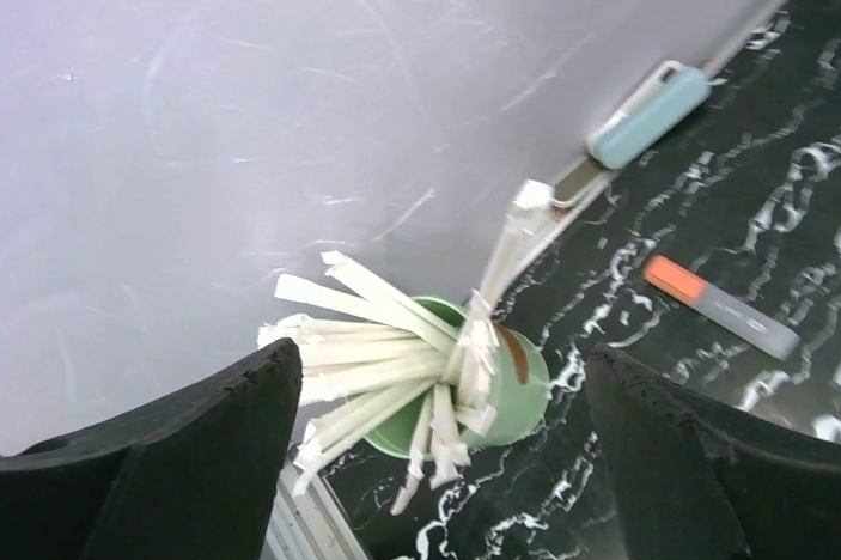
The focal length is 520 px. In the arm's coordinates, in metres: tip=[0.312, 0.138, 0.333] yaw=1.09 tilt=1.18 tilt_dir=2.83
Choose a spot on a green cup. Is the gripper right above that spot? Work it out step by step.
Green cup: at (517, 397)
Where the gripper would land: (594, 405)
Error right in the picture ≈ -0.053 m
Error up in the picture ≈ 0.005 m
Picture right, in the arm's axes = (cos(yaw), sin(yaw)) = (cos(1.09), sin(1.09)) = (0.462, 0.887)
Picture up, in the arm's axes = (-sin(yaw), cos(yaw)) = (-0.887, 0.462)
Move = error right × picture right + error up × picture up = -0.053 × (0.462, 0.887) + 0.005 × (-0.887, 0.462) = (-0.029, -0.045) m
Target = tip + move = (0.312, 0.138) + (-0.029, -0.045) = (0.283, 0.093) m
Length of the move = √((-0.029)² + (-0.045)²) = 0.054 m
Lined up (within 0.02 m)? 0.054 ≥ 0.02, so no
